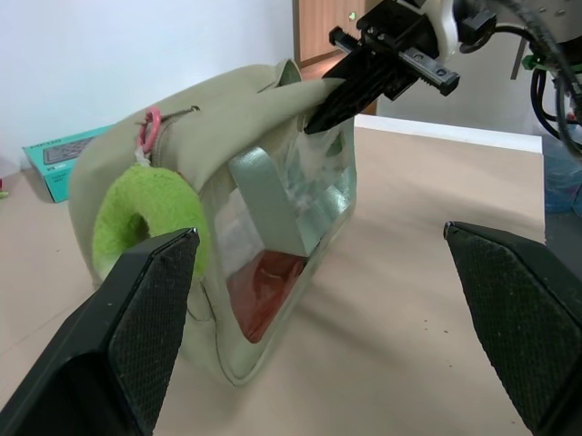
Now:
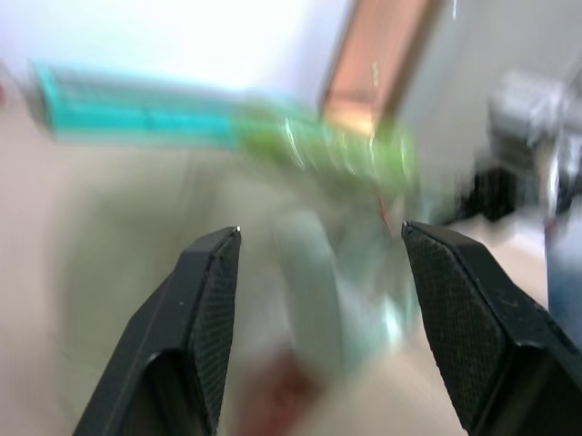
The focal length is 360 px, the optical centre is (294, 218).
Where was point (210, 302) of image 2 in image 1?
on the gripper
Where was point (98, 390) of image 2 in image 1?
on the gripper
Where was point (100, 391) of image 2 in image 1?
on the gripper
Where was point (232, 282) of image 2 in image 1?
on the gripper
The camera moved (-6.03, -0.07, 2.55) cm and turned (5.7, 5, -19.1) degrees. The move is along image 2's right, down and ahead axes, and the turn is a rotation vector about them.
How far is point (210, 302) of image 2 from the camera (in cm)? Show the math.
In image 1: it moves with the camera, so can't triangulate
Estimated depth: about 6.8 cm
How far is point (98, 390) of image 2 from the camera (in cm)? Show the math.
In image 1: it moves with the camera, so can't triangulate
Estimated depth: about 5.5 cm
